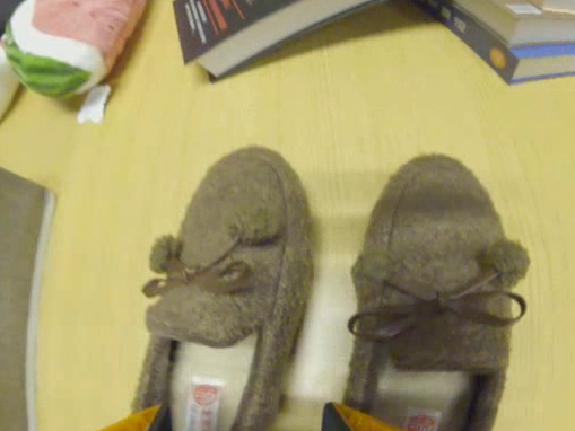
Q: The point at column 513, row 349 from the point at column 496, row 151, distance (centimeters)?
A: Around 16.0cm.
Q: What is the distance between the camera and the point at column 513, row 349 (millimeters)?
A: Somewhere near 172mm.
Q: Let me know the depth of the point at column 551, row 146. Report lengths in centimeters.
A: Approximately 23.2cm.
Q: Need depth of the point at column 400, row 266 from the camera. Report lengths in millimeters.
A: It's about 157mm away.
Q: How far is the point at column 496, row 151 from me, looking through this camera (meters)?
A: It's 0.239m away.
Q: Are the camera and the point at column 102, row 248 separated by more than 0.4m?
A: No
